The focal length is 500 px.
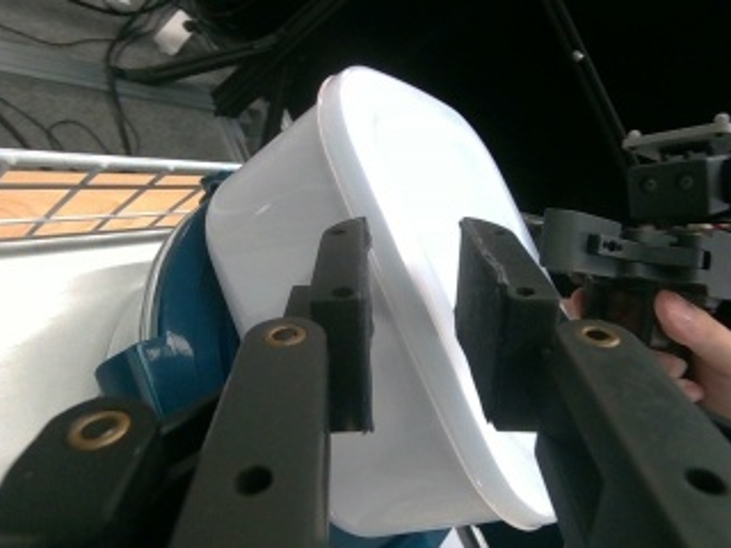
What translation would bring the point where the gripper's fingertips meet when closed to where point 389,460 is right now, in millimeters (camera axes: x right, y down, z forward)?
(-2, 51, 15)

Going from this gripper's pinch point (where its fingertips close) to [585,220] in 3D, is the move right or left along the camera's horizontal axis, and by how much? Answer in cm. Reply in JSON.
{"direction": "right", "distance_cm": 7.7}

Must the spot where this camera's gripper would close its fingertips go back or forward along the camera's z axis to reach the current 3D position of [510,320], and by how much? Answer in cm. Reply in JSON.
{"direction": "back", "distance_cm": 3.5}

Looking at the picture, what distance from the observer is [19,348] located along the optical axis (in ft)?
0.546

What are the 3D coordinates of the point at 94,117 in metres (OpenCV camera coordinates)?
(-0.754, -0.437, 1.399)

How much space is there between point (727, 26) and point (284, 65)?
1.165 metres

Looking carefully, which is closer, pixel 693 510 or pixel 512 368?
pixel 693 510

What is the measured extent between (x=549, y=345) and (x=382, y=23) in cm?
148.3

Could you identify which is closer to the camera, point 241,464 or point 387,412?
point 241,464

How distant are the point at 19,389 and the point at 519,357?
0.162 m

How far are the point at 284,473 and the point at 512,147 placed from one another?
54.11 inches

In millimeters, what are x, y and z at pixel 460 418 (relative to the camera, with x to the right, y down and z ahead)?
(21, 32, 109)

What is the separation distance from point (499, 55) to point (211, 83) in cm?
109.0

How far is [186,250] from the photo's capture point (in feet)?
0.476

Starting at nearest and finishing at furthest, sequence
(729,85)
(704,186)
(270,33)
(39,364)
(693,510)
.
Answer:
(693,510)
(39,364)
(704,186)
(729,85)
(270,33)

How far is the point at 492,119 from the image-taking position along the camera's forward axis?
1.315m

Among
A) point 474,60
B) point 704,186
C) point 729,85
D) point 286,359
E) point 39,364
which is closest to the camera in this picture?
point 286,359

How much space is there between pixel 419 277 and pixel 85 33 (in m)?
1.742

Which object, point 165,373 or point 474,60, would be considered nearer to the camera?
point 165,373

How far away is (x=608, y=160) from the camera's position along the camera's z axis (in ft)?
3.991

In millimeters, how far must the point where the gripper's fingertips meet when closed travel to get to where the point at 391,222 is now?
7

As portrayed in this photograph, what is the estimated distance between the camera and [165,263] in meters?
0.142

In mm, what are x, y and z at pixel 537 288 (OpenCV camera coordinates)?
(26, 2, 73)

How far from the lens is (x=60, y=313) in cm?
18.1

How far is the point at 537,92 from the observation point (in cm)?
123.9

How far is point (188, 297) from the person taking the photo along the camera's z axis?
0.138 m

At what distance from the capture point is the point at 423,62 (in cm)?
135.8
